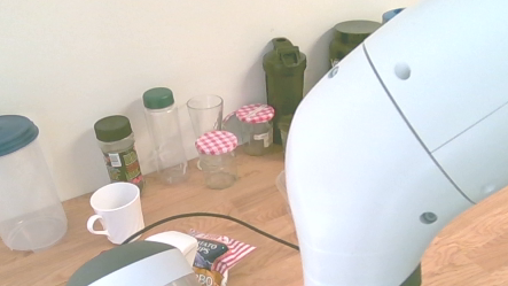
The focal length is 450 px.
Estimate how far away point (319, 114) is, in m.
0.23
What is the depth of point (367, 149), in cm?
20.8
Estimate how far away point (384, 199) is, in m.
0.21
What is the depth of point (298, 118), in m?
0.24
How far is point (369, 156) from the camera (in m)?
0.21
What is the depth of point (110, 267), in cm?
34.6
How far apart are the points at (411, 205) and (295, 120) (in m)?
0.08
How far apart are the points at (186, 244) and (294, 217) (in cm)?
28.7
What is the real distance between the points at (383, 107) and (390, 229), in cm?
5.9
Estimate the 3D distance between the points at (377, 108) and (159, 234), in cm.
36.6
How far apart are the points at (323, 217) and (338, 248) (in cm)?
1.8
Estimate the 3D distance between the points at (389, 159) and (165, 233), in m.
0.37
